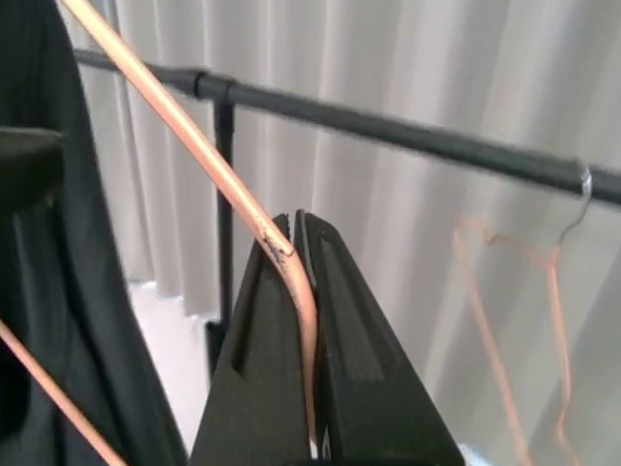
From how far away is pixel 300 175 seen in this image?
127.2 centimetres

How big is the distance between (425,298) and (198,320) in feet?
2.903

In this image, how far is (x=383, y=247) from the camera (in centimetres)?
123.2

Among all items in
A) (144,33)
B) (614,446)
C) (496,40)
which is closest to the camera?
(496,40)

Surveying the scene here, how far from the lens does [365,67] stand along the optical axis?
105.0 cm

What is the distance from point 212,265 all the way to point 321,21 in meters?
0.886

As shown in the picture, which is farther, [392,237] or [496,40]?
[392,237]

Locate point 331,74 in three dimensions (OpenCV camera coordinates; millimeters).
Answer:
(41, -355, 1086)

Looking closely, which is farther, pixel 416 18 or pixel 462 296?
pixel 462 296

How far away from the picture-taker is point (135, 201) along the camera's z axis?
66.68 inches

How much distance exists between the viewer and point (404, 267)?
47.77 inches

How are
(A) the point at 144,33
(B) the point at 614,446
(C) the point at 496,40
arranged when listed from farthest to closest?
1. (A) the point at 144,33
2. (B) the point at 614,446
3. (C) the point at 496,40

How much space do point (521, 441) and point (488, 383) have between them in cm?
14.7

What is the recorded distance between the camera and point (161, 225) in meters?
1.667

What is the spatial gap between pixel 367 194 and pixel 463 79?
13.71 inches

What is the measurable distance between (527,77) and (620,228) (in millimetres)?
318

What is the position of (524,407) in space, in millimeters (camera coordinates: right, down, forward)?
(500, 415, 1188)

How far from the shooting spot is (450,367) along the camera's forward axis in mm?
1236

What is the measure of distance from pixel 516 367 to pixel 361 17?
33.95 inches

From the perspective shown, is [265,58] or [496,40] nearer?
[496,40]

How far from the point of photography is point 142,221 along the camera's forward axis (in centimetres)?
172.2

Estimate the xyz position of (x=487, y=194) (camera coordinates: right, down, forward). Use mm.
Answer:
(355, -79, 1029)

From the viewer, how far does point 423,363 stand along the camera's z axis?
4.259ft
